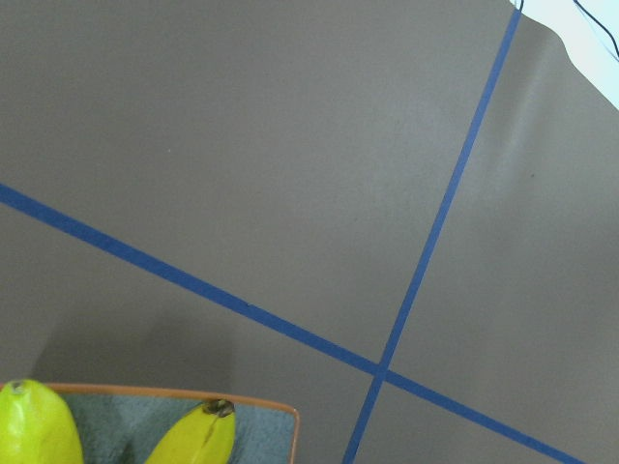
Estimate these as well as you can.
[request] Identify whichever of pixel column 333, row 200 and pixel column 103, row 359 lies farther from the camera.
[reply] pixel column 333, row 200
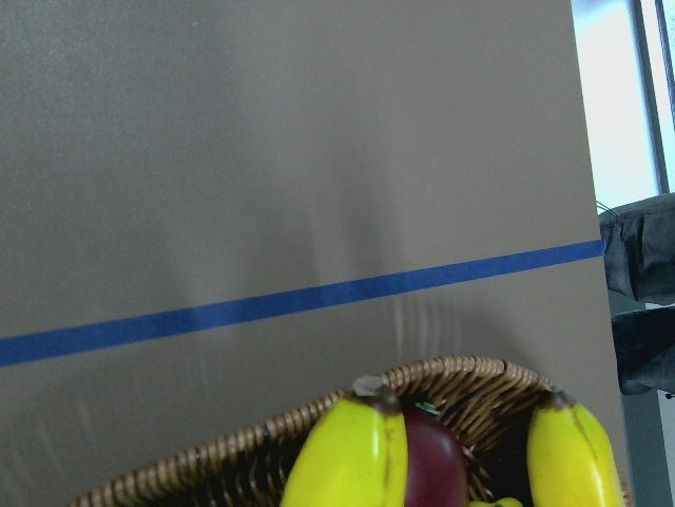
[request] Identify whichever of pixel column 594, row 251 and pixel column 172, row 86 lies farther from the camera.
[reply] pixel column 594, row 251
